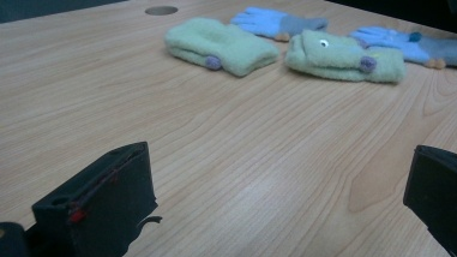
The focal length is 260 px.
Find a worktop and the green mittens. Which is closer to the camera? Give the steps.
Worktop: at (240, 180), depth ≈ 15.9 cm
Green mittens: at (224, 46), depth ≈ 26.3 cm
Comparison: 15.9 < 26.3
Closer to the camera: worktop
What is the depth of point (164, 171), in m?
0.163
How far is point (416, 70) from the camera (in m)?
0.279
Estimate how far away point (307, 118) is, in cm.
20.8
